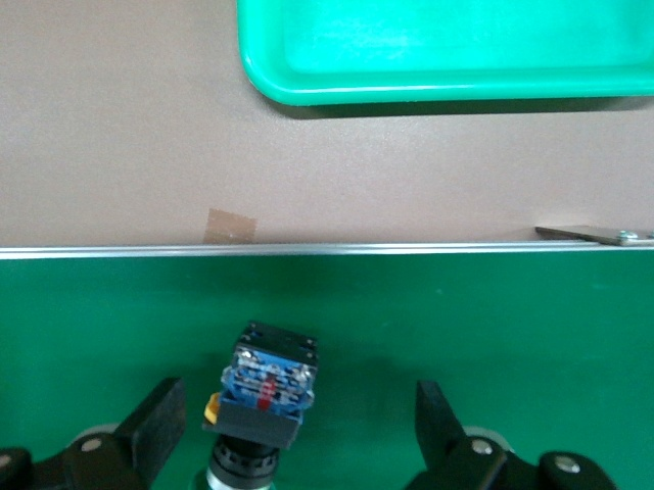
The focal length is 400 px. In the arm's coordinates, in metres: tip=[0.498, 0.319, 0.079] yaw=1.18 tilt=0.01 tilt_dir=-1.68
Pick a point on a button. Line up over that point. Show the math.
Button: pixel (264, 392)
Where the gripper would land: (303, 390)
Error right in the image: about -0.013 m
Error up in the image: about 0.010 m
Image right, in the arm's axes = (cos(yaw), sin(yaw)) = (cos(1.18), sin(1.18)) = (0.381, 0.925)
Image up, in the arm's axes = (-sin(yaw), cos(yaw)) = (-0.925, 0.381)
Move = error right * image right + error up * image up = -0.013 * (0.381, 0.925) + 0.010 * (-0.925, 0.381) = (-0.014, -0.008) m
Goal = tip + move = (0.498, 0.319) + (-0.014, -0.008) = (0.484, 0.311) m
Distance to move = sqrt((-0.014)^2 + (-0.008)^2) = 0.016 m
Lined up before moving (within 0.02 m)? 0.016 < 0.02, so yes
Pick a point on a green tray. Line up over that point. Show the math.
Green tray: pixel (439, 61)
Where the gripper would land: (303, 390)
Error right in the image: about 0.076 m
Error up in the image: about 0.157 m
Image right, in the arm's axes = (cos(yaw), sin(yaw)) = (cos(1.18), sin(1.18)) = (0.381, 0.925)
Image up, in the arm's axes = (-sin(yaw), cos(yaw)) = (-0.925, 0.381)
Move = error right * image right + error up * image up = 0.076 * (0.381, 0.925) + 0.157 * (-0.925, 0.381) = (-0.116, 0.130) m
Goal = tip + move = (0.498, 0.319) + (-0.116, 0.130) = (0.382, 0.449) m
Distance to move = sqrt((-0.116)^2 + 0.130^2) = 0.174 m
Lined up before moving (within 0.02 m)? 0.174 >= 0.02, so no
